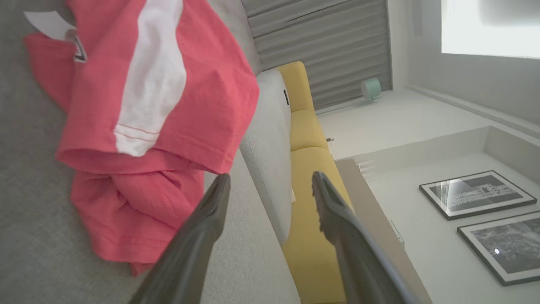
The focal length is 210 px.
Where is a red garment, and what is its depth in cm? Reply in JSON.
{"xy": [158, 95], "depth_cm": 13.3}
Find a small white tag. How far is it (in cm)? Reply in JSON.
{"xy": [47, 21], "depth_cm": 11.6}
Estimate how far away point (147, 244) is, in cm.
14.2
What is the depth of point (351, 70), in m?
3.43
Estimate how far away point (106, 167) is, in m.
0.13
